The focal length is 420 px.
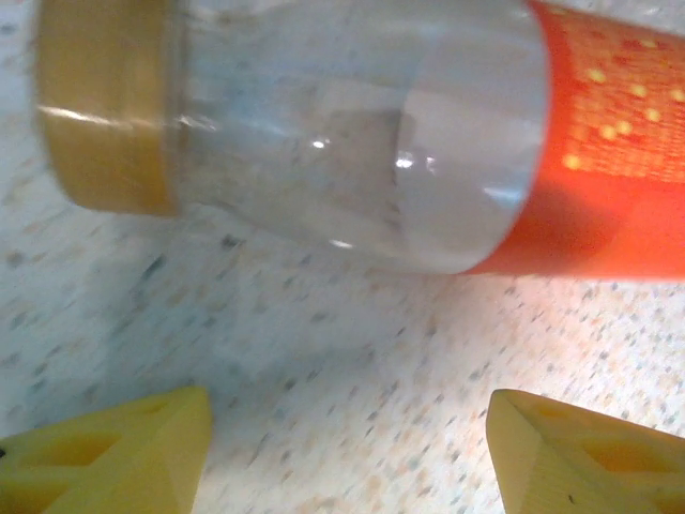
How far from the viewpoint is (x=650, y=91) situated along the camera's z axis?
76mm

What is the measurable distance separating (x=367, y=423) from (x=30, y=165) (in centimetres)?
10.0

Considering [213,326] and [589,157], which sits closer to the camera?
[589,157]

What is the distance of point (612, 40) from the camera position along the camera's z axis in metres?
0.08

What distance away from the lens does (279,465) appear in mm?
102

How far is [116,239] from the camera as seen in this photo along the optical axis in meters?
0.09

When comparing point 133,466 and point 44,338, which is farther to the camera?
point 44,338

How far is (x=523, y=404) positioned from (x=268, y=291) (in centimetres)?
6.2

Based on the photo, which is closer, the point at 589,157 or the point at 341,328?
the point at 589,157

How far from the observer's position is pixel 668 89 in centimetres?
7.6

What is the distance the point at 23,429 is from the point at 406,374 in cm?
8.9

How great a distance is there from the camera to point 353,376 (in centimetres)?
11.0

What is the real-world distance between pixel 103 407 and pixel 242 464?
0.03 meters

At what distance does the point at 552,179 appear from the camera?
0.08 metres

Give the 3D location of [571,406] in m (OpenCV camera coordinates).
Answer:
(0.044, 0.029, 0.079)

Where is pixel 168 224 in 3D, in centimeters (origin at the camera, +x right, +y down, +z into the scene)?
(-4.0, -0.7, 9.6)

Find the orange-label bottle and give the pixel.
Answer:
[428,139]

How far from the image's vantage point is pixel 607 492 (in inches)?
2.12
